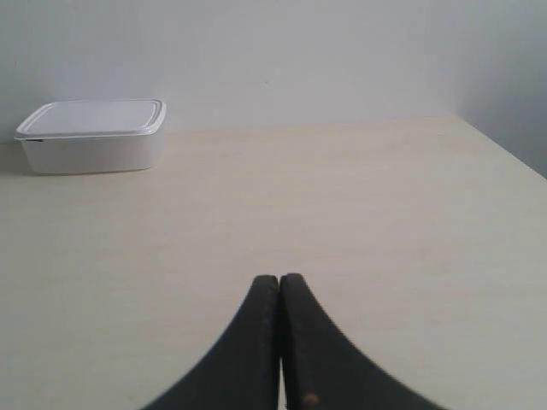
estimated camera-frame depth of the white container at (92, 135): 53.6 centimetres
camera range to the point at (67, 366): 31.4 centimetres
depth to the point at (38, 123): 56.1 centimetres
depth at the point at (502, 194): 51.7 centimetres
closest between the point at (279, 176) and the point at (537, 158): The point at (279, 176)
